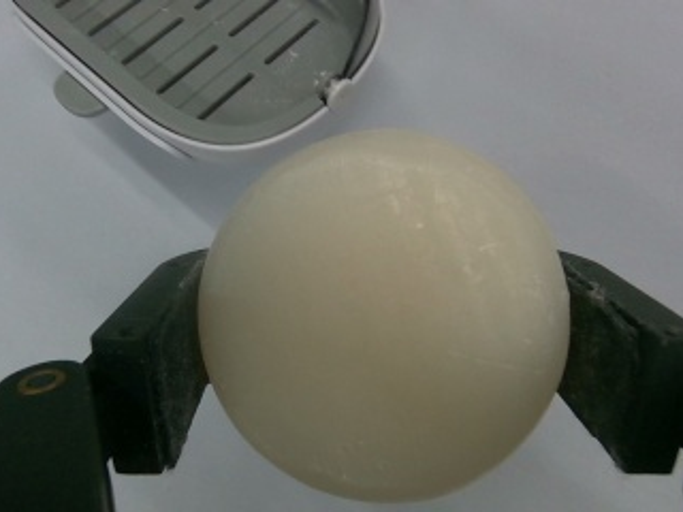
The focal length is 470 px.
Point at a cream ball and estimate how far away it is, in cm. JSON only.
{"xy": [385, 299], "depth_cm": 7.5}
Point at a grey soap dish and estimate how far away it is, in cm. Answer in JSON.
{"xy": [223, 73], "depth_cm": 15.2}
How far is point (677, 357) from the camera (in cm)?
6.5
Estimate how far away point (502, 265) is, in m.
0.074
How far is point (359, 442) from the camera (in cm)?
7.7
